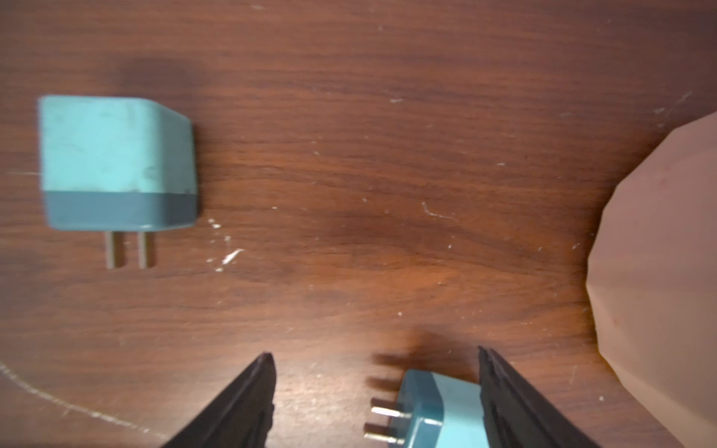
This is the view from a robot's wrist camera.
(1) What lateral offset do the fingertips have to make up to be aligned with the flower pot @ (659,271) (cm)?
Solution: right by 11 centimetres
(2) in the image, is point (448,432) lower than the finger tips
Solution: yes
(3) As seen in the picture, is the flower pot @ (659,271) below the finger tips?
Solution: no
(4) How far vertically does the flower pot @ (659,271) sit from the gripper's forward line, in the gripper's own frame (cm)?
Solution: up by 3 centimetres
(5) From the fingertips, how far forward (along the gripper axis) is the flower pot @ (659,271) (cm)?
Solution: 2 centimetres
